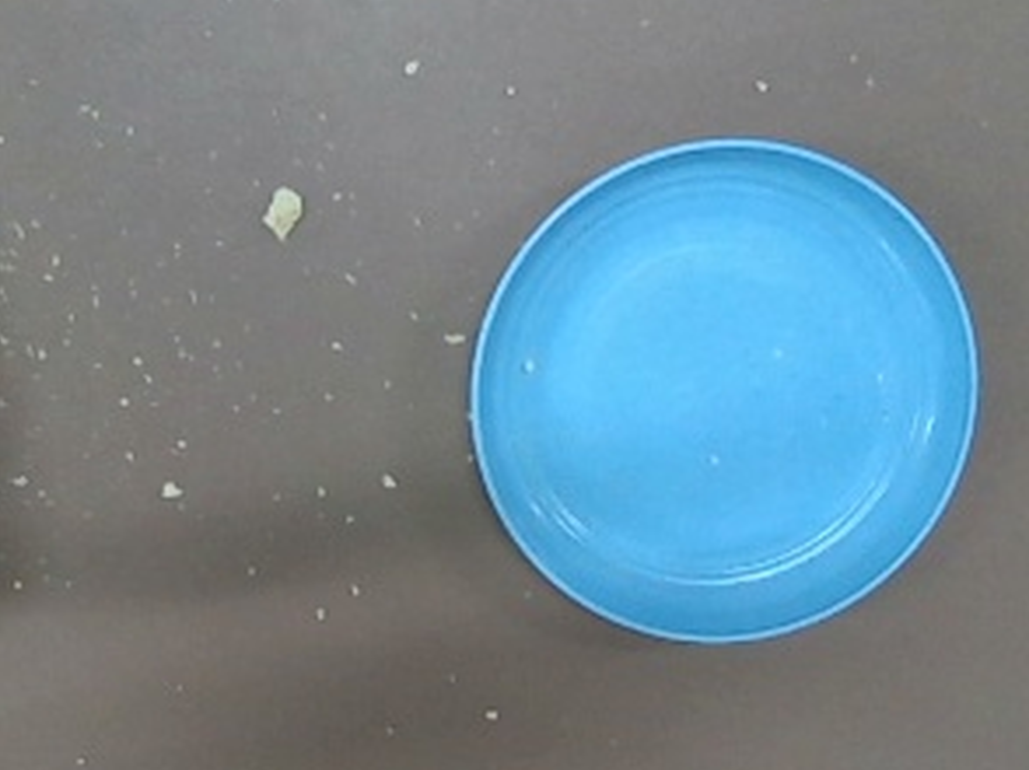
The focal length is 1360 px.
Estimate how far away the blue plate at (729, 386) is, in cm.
53.5
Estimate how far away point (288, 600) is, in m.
0.566
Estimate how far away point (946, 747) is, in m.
0.582
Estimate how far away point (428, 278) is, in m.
0.544
